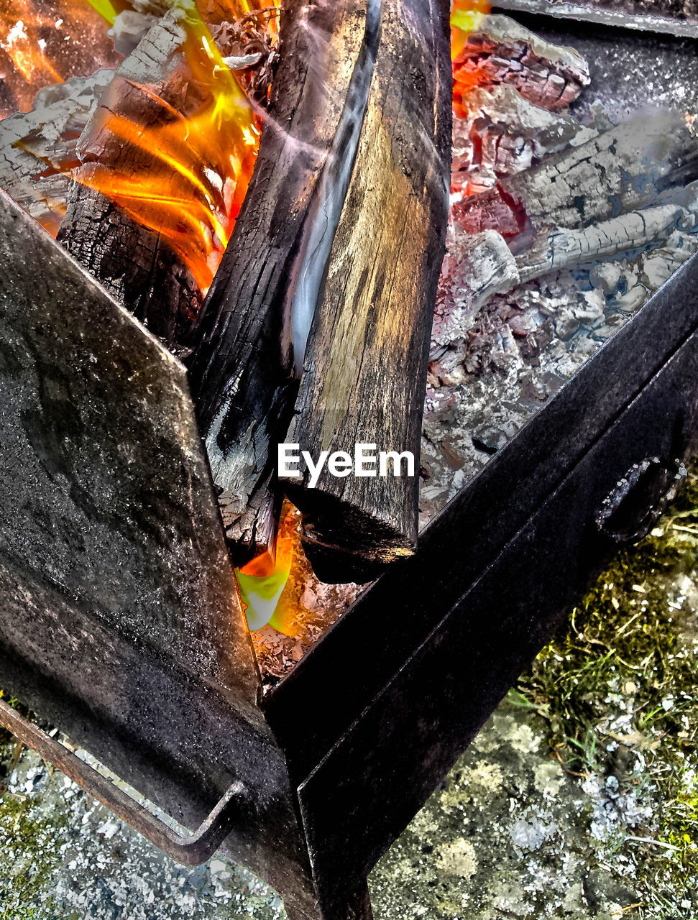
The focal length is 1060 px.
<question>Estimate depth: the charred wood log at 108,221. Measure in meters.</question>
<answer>It's roughly 0.677 meters from the lens.</answer>
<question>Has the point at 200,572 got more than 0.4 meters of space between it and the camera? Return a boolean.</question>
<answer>true</answer>
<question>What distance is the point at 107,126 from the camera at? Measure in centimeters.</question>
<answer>69.4 centimeters or so.</answer>
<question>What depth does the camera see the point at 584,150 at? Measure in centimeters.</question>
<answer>Around 87.9 centimeters.</answer>
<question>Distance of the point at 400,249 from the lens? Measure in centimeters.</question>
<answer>The camera is 64.2 centimeters from the point at 400,249.</answer>
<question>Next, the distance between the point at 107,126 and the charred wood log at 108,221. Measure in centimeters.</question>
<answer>I'd say 6.8 centimeters.</answer>
